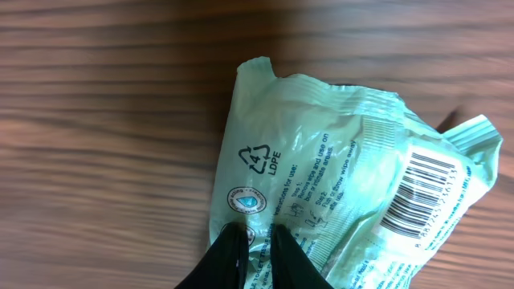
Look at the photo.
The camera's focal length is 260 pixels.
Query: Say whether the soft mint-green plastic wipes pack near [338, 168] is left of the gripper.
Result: No.
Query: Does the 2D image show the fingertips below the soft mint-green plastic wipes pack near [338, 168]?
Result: Yes.
